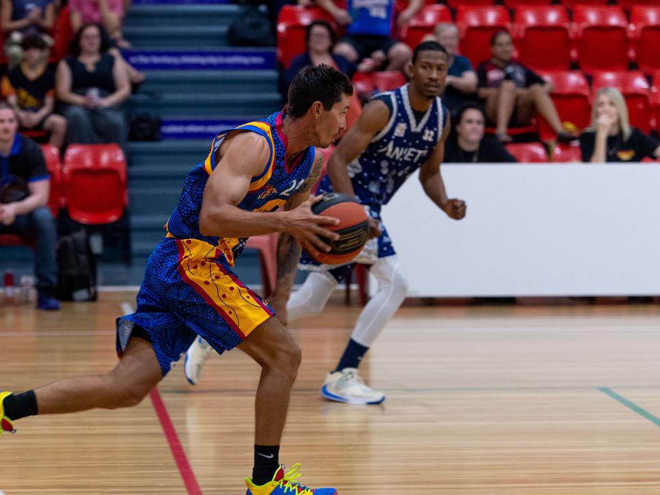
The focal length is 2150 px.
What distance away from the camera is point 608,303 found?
57.3 ft

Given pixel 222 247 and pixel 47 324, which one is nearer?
pixel 222 247

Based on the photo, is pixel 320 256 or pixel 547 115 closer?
pixel 320 256

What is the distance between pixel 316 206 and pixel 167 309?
26.8 inches

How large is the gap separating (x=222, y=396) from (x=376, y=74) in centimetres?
963

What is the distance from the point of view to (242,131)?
703 cm

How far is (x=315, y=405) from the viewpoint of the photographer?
1066 cm

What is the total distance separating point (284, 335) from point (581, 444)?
236cm

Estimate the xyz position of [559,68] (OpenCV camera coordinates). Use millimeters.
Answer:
(2389, -1866, 22480)

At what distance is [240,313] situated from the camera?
7099 millimetres

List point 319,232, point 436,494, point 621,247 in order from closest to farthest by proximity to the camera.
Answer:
point 319,232 → point 436,494 → point 621,247

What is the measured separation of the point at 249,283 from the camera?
60.4 feet

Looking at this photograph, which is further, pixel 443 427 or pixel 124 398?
pixel 443 427

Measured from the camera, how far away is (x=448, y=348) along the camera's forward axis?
44.4ft

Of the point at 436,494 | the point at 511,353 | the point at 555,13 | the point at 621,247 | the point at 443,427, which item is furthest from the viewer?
the point at 555,13

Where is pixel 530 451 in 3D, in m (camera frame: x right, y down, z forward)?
(0.83, 0.84, 8.92)

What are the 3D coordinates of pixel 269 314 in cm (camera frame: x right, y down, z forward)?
(-20, 22, 718)

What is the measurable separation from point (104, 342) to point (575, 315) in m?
4.10

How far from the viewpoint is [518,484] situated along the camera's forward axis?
8000 millimetres

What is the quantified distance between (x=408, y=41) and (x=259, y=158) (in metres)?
14.9

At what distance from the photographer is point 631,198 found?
1684cm

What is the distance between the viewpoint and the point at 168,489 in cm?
792

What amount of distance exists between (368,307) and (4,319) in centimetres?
556
